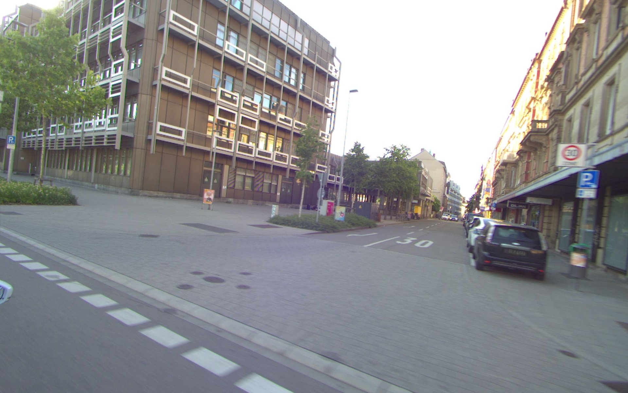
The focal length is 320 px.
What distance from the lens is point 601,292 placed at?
26.6ft

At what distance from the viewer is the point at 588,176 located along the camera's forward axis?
8079mm

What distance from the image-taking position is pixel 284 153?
36965 millimetres

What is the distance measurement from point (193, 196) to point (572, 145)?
2652 centimetres

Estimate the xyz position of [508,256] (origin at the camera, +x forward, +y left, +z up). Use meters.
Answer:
(8.87, -5.31, -1.36)

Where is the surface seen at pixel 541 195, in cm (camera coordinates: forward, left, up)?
(1860, -1303, 53)

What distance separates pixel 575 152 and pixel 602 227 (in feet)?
20.9

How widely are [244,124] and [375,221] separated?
15.9 metres

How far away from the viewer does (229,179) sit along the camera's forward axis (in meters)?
31.6

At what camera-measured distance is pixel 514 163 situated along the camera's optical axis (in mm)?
35728

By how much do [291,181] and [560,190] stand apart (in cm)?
2738

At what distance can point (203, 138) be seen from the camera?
93.5ft

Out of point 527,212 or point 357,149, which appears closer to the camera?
point 357,149

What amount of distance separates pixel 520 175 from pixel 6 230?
35.4 metres

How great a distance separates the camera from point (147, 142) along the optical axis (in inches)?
975

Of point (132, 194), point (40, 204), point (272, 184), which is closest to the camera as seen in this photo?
point (40, 204)

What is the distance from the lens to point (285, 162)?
37151 mm

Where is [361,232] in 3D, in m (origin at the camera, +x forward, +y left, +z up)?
(20.46, -2.94, -1.63)

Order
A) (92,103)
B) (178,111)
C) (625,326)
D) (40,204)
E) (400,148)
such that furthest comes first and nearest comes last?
(400,148) → (178,111) → (92,103) → (40,204) → (625,326)

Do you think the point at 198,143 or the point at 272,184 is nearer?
the point at 198,143

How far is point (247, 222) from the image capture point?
15.9m

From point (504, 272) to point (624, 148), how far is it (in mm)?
4364

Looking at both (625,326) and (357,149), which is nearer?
(625,326)
